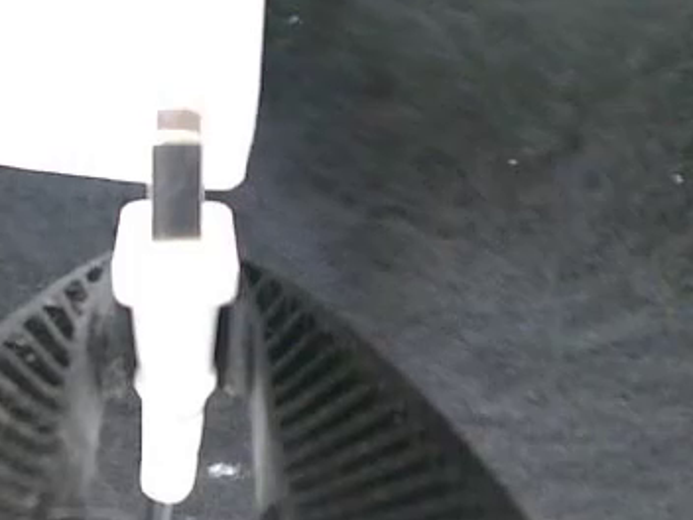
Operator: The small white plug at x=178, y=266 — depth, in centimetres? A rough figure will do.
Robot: 11 cm.
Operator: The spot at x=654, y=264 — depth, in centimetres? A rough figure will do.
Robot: 16 cm.
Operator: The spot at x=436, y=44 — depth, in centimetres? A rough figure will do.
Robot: 12 cm.
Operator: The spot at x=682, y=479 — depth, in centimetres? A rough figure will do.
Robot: 20 cm.
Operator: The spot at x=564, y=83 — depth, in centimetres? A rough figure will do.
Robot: 13 cm.
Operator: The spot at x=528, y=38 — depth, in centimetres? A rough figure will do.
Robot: 12 cm.
